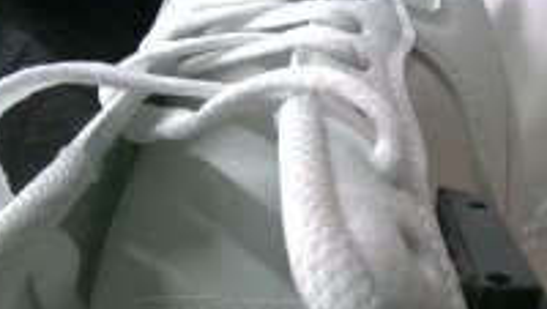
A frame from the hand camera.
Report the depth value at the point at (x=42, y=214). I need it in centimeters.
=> Approx. 9.7 centimeters
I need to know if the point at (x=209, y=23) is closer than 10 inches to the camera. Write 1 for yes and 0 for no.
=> 1
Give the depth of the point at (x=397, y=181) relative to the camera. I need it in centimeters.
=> Approx. 8.7 centimeters
